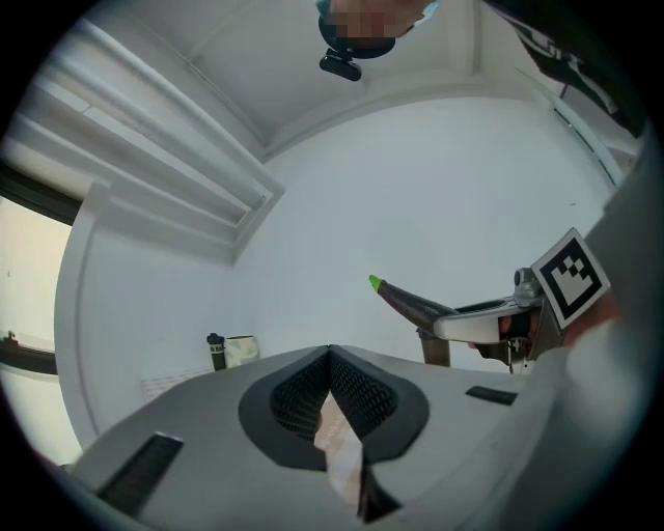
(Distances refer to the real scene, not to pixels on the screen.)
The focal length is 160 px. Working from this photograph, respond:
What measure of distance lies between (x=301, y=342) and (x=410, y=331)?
533mm

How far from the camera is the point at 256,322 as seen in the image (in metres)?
0.91

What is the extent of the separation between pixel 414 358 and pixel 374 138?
1280mm

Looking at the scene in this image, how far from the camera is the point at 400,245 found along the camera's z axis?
668 mm

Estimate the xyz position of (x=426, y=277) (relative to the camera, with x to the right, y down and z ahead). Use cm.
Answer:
(39.1, 5.1, 59.7)

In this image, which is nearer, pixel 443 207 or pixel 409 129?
pixel 443 207

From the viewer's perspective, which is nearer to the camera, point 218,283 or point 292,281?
point 292,281

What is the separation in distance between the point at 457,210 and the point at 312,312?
0.86 meters

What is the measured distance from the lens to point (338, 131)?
3.345ft

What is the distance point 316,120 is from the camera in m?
1.32

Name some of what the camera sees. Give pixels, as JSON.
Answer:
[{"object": "eggplant", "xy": [406, 297]}]

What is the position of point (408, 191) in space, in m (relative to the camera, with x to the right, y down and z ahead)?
(0.377, -0.374, 0.701)

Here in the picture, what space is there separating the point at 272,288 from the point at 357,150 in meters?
1.04

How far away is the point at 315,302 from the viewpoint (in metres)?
0.78

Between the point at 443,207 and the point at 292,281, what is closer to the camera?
the point at 443,207

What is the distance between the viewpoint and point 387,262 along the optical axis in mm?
677

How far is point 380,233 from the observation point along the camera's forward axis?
718 millimetres

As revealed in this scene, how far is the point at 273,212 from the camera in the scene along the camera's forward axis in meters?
1.06
